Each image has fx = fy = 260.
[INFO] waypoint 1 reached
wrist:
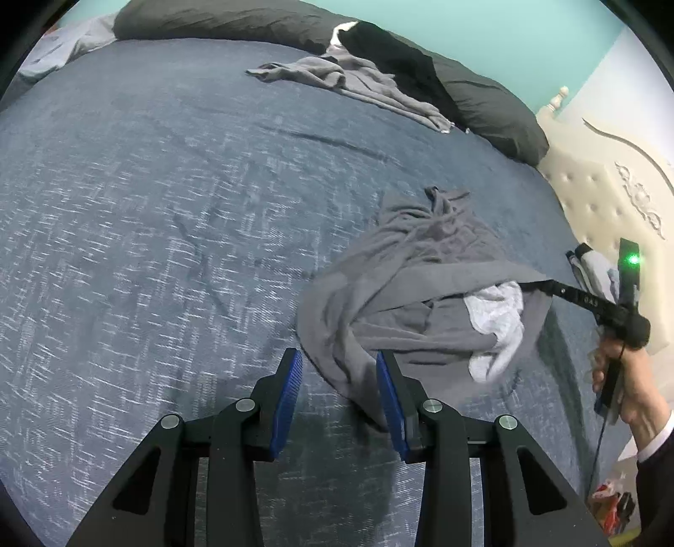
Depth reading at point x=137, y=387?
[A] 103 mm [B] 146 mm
A
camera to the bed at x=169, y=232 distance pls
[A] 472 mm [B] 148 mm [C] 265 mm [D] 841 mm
B
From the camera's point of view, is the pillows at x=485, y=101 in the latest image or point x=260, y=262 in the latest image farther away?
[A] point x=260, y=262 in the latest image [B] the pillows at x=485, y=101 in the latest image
B
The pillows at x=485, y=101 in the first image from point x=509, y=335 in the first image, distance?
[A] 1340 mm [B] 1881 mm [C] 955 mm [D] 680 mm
C
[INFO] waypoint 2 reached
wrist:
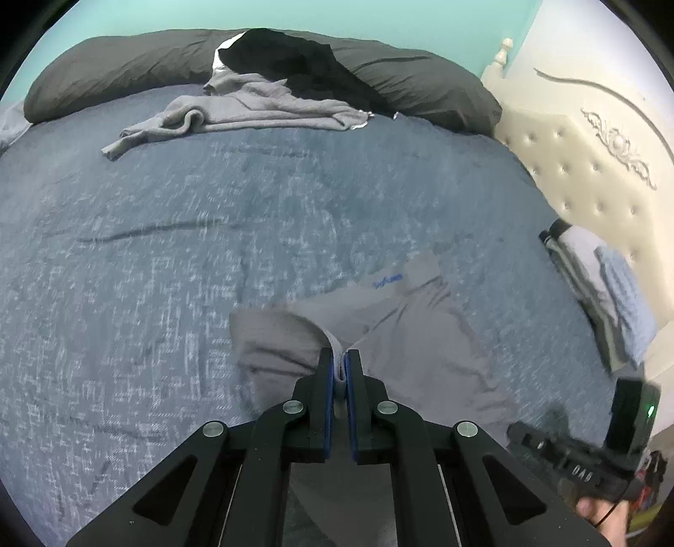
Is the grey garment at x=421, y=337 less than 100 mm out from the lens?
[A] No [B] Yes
A
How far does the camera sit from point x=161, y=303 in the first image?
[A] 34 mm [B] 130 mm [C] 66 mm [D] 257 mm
B
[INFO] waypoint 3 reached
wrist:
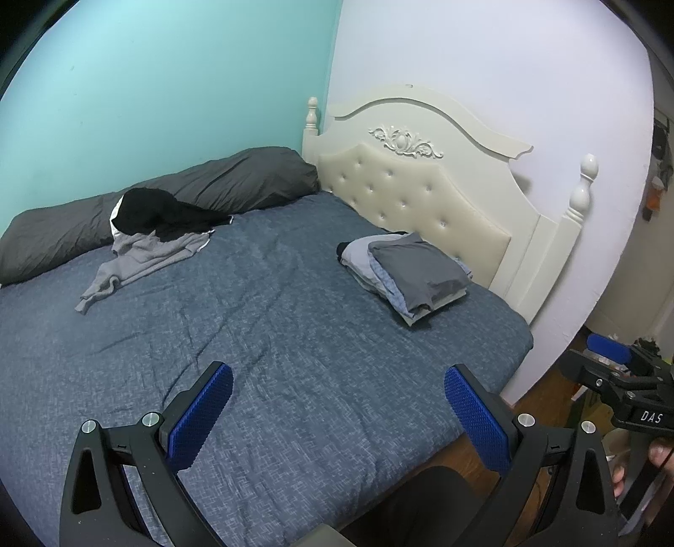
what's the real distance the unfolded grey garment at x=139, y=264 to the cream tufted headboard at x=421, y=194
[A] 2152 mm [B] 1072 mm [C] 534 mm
B
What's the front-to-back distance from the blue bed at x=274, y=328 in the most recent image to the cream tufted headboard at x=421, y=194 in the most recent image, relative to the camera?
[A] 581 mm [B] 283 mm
B
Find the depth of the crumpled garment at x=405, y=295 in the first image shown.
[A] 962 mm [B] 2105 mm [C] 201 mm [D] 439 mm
C
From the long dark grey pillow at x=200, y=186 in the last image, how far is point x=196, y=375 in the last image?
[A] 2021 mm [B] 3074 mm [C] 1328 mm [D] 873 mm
D
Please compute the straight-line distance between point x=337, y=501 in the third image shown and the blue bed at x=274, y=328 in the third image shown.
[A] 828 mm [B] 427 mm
B
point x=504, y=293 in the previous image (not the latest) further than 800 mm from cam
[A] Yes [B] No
B
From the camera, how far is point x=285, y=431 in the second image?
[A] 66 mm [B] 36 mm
A
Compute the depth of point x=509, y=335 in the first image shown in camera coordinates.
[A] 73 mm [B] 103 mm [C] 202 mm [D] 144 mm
C
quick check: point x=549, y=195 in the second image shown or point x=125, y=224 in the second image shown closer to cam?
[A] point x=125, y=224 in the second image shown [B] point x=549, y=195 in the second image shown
A
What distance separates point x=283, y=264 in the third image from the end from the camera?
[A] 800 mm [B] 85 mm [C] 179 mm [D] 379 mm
C
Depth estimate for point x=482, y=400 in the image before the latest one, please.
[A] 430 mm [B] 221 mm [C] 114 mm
B
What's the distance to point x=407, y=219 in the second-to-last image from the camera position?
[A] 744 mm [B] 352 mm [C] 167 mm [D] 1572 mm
B
